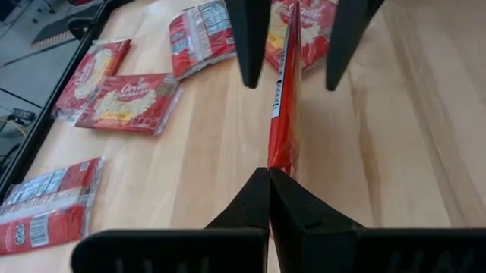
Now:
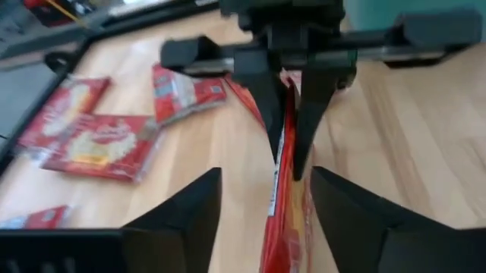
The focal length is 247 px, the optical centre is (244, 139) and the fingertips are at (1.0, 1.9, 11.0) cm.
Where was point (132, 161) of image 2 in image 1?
[153, 115]
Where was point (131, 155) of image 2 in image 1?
[152, 109]
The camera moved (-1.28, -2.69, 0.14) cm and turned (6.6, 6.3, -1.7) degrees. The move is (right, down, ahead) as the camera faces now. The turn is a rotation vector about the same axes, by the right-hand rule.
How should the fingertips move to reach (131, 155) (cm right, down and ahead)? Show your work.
Match in image 1: (152, 109)
Lens distortion: small
Without the rotation = (152, 109) rotated by (-6.6, -6.3, 1.7) degrees = (121, 134)
Disparity in y = 134 − 155 = -21 px
Pixels from centre = 134 − 139 = -5 px
Depth = (focal length × move down − pixels from centre × move ahead) ÷ disparity = (247 × (-2.69) − (-5) × 0.14) ÷ (-21) = (-664.43 − (-0.7)) ÷ (-21) = -663.73 ÷ (-21) = 31.6 cm
Right of the camera ≈ -14.6 cm
Down from the camera ≈ 2.1 cm
From the fingertips = (right, down, depth) − fingertips = (-14.6, 2.1, 31.6) − (1.0, 1.9, 11.0) = (-15.6, 0.2, 20.6) cm
Would closing now pinch that exact spot? no
